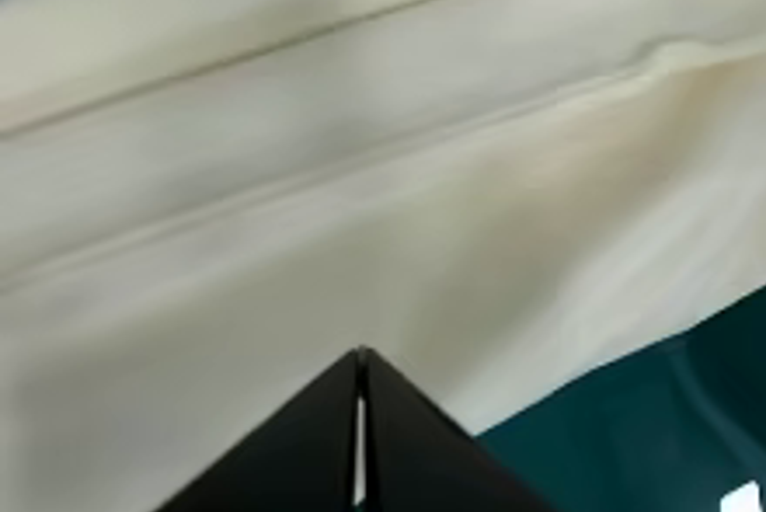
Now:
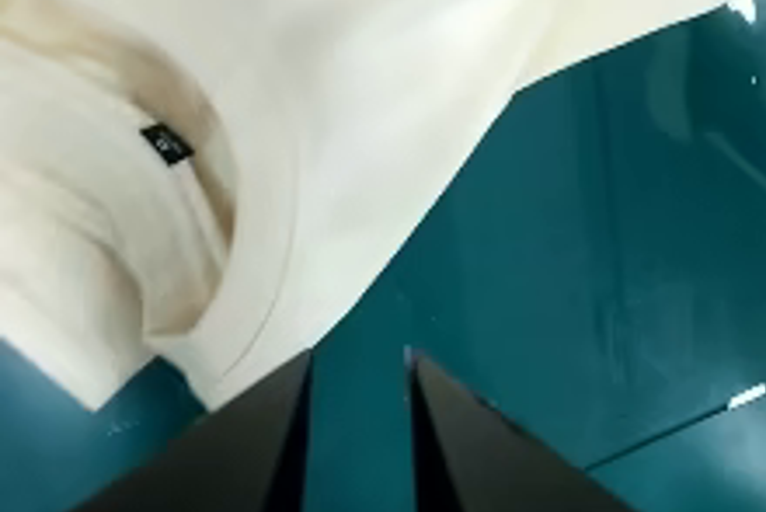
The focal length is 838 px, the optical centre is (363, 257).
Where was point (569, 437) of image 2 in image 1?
out of view
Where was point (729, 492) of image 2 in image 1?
out of view
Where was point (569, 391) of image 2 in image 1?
out of view
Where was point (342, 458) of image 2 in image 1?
out of view
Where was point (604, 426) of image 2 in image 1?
out of view
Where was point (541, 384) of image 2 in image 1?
out of view
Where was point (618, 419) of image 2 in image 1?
out of view
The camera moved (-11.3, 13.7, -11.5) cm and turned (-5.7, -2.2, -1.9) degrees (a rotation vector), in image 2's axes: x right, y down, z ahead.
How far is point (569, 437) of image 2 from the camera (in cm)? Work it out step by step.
Match in image 1: out of view, so can't triangulate
Depth ~ 43.8 cm
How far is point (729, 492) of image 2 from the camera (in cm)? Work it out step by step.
Match in image 1: out of view, so can't triangulate
Depth ~ 48.6 cm
